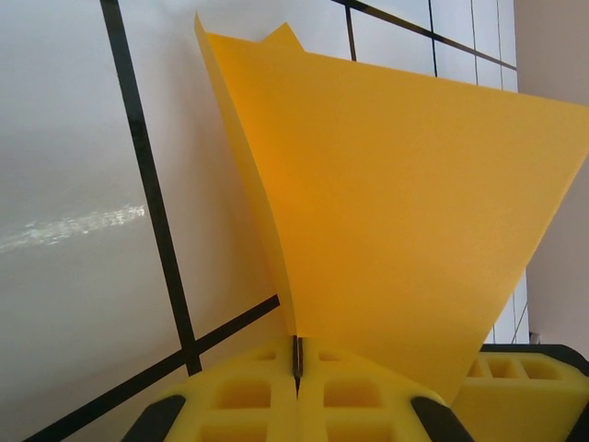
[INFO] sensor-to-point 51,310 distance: 67 mm
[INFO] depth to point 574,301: 529 mm
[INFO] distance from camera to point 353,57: 150 mm
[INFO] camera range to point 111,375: 76 mm
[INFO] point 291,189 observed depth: 92 mm
